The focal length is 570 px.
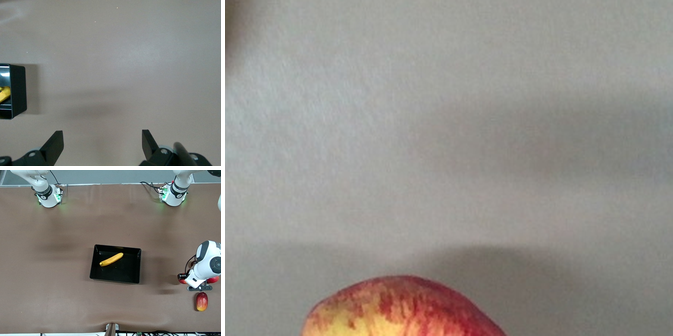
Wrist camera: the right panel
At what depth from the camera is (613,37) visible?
22.2 cm

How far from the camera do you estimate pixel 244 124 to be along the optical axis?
23.0cm

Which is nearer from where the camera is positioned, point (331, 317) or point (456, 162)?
point (331, 317)

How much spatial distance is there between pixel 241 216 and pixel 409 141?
0.249 feet

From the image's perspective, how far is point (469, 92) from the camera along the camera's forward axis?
0.225 meters

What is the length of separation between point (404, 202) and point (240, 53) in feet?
0.287

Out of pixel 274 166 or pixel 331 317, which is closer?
pixel 331 317

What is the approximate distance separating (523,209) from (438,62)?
0.066m

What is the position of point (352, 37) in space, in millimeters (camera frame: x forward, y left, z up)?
(226, 38, 50)

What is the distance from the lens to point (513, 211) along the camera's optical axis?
0.227m

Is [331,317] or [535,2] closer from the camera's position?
[331,317]

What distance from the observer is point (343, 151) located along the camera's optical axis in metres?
0.229

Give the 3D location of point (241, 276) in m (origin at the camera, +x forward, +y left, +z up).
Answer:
(0.233, 0.087, -0.046)

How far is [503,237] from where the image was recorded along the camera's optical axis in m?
0.228

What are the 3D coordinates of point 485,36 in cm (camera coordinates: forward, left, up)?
(22.4, -1.4, 5.0)

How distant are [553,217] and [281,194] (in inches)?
4.34

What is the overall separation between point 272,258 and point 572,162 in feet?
0.420

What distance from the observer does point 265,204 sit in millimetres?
231

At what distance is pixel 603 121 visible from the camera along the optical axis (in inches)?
8.81

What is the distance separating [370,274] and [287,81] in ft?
0.277

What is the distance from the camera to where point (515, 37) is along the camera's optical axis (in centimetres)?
22.4
